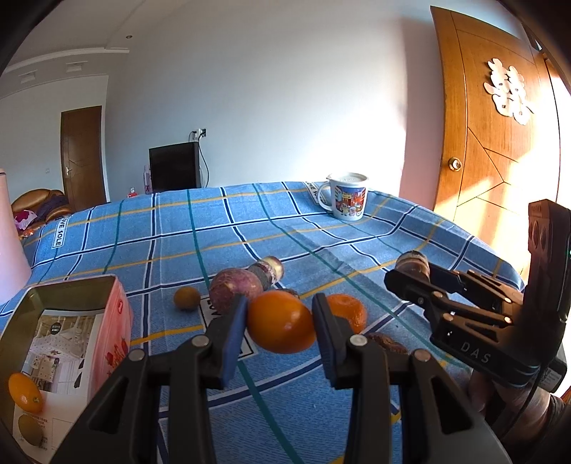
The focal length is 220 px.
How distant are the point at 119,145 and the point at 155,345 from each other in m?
3.63

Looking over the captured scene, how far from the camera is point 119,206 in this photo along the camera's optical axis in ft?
1.18

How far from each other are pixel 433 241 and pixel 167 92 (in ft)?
7.96

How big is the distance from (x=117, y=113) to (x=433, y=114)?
3869mm

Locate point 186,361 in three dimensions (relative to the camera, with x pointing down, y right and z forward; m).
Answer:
(0.042, -0.033, 0.064)

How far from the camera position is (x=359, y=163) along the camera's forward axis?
1.08 metres

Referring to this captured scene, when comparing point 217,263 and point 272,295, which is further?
point 217,263

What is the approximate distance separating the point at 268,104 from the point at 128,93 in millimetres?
2523

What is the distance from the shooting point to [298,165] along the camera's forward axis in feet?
4.17

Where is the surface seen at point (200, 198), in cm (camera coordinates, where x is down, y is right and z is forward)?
(-9.7, -16.8, 43.4)

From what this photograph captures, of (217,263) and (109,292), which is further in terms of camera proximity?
(217,263)

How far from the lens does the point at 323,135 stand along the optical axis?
112.3cm

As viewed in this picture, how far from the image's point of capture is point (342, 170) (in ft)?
3.77

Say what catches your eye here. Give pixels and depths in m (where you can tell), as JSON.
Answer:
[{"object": "wooden door", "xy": [499, 143]}, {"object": "small brownish fruit", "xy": [187, 298], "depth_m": 0.198}, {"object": "purple round fruit", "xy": [233, 290]}, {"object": "small orange fruit", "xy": [24, 392]}, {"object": "open pink tin", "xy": [67, 342]}, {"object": "blue checked cloth", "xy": [250, 221], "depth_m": 0.433}]

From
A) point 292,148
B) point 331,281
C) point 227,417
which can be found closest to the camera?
point 227,417

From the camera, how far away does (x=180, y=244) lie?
1.107ft

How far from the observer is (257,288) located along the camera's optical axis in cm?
19.2

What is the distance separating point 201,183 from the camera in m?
1.70
